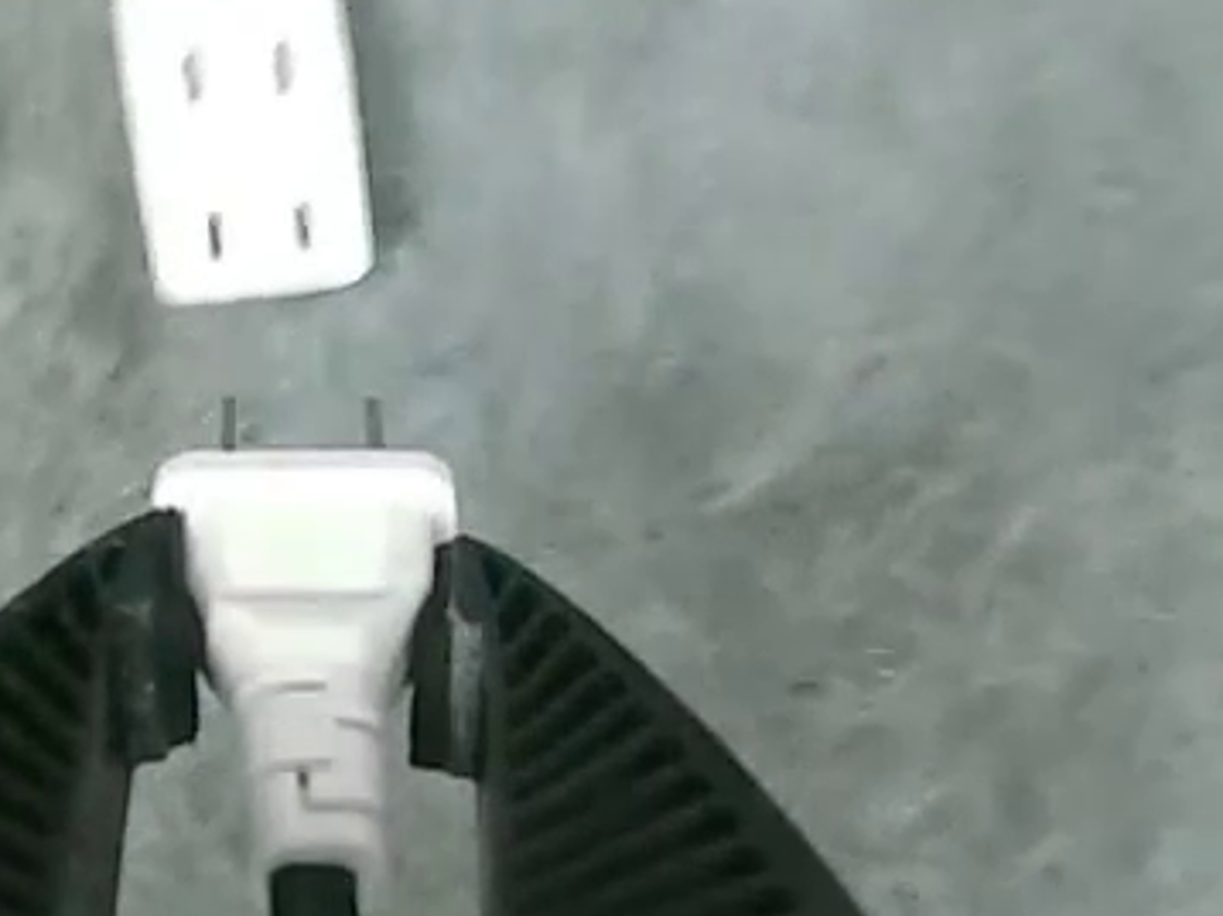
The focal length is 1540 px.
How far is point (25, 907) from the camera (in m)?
0.09
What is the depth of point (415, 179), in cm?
23.1
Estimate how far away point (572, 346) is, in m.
0.24
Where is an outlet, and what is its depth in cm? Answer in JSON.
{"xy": [244, 128], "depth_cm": 20.5}
